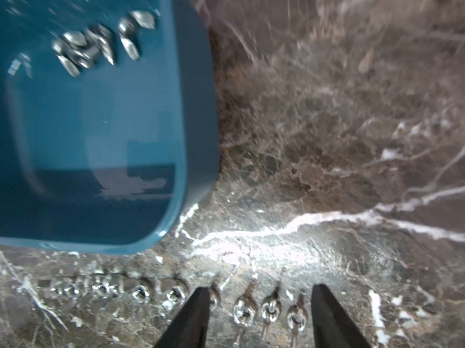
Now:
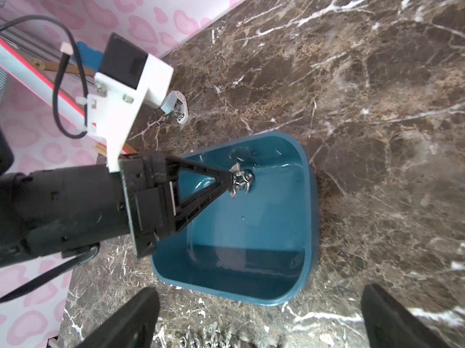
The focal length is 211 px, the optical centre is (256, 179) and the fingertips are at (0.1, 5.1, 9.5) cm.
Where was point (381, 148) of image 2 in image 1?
out of view
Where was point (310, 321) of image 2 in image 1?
[212, 243]
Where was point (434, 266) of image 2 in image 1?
[361, 158]
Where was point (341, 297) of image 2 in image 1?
[248, 210]
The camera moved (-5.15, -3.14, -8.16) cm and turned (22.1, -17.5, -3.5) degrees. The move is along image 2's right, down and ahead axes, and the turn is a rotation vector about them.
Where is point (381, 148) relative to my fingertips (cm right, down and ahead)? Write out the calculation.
Match in image 1: out of view, so can't triangulate
Depth by eye ~ 23.0 cm
Right of the camera ~ 13.7 cm
Down from the camera ~ -3.1 cm
Offset = (right, down, depth) - fingertips = (13.7, -3.1, 23.0) - (0.1, 5.1, 9.5) = (13.6, -8.2, 13.5) cm
Between the fingers? no
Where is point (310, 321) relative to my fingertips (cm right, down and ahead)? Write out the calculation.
Match in image 1: (212, 243)
Lens distortion: small
With the camera's turn undone = (212, 243) rotated by (-22.1, 17.5, 3.5) degrees = (268, 346)
Disparity in x = 268 - 310 = -42 px
Pixels from centre = 268 - 256 = 12 px
Depth = (focal length * move right - pixels from centre * move ahead) / disparity = (211 * (-5.15) - 12 * (-8.16)) / (-42) = (-1086.65 - (-97.92)) / (-42) = -988.73 / (-42) = 23.5 cm
Right of the camera ~ 6.1 cm
Down from the camera ~ 14.7 cm
Offset = (right, down, depth) - fingertips = (6.1, 14.7, 23.5) - (0.1, 5.1, 9.5) = (6.0, 9.6, 14.0) cm
Between the fingers? no
